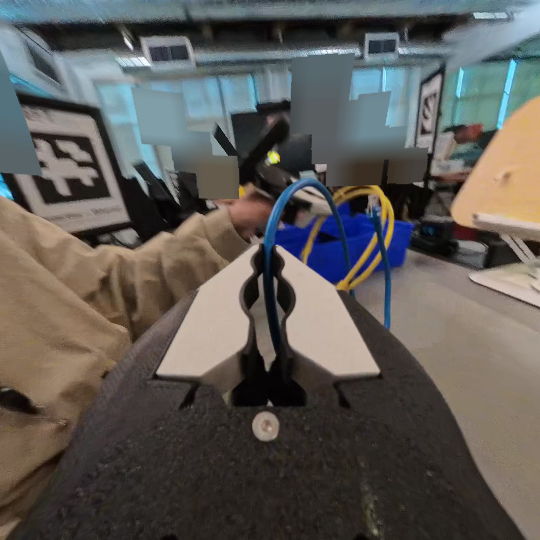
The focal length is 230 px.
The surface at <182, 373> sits 0.06 m from the camera.
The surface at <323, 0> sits 2.75 m from the camera.
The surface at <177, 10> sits 2.52 m from the camera.
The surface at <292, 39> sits 3.82 m from the camera.
